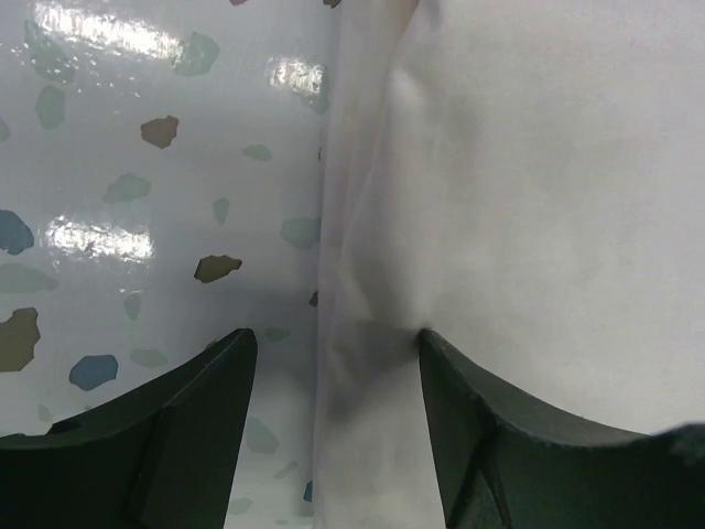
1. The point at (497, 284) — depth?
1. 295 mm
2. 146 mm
2. 146 mm
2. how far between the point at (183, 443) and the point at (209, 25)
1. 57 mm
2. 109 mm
2. 109 mm
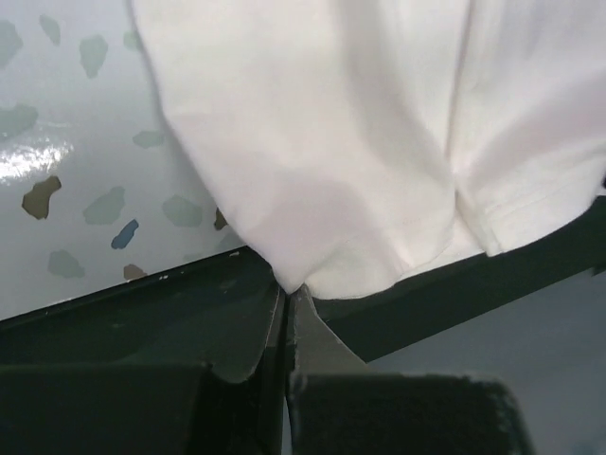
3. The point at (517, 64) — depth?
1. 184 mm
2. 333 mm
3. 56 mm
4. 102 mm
1. 184 mm
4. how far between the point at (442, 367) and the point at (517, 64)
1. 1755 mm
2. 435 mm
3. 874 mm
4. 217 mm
4. 217 mm
